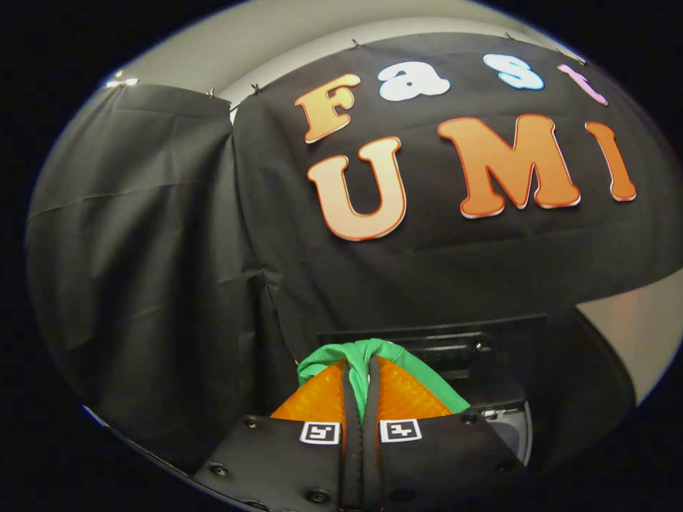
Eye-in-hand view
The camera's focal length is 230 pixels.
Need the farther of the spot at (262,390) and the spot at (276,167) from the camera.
The spot at (276,167)
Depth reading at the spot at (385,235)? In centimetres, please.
68.4 cm
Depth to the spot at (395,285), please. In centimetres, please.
69.7 cm
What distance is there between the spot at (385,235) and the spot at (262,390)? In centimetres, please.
77.5 cm
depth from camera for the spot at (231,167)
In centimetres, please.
79.0 cm
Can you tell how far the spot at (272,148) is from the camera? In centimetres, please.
79.9 cm
